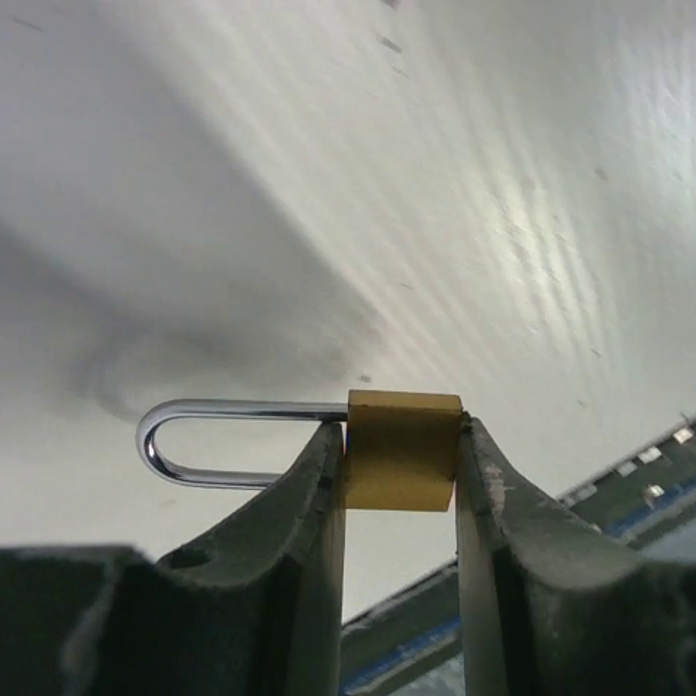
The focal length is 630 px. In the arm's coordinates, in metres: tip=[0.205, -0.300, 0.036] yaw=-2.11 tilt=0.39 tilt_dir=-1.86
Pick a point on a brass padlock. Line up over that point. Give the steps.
Brass padlock: at (403, 427)
Going straight down, the gripper lands at: (402, 428)
Offset right in the image ≈ -0.002 m
Offset up in the image ≈ 0.009 m
Image right, in the arm's axes = (cos(yaw), sin(yaw)) = (cos(-2.11), sin(-2.11)) = (-0.513, -0.858)
Image up, in the arm's axes = (-sin(yaw), cos(yaw)) = (0.858, -0.513)
Move = offset right × image right + offset up × image up = -0.002 × (-0.513, -0.858) + 0.009 × (0.858, -0.513) = (0.009, -0.003) m
Goal = tip + move = (0.205, -0.300) + (0.009, -0.003) = (0.214, -0.303) m
Distance to move = √(0.009² + (-0.003)²) = 0.009 m
Already lined up (within 0.02 m)? 0.009 < 0.02, so yes
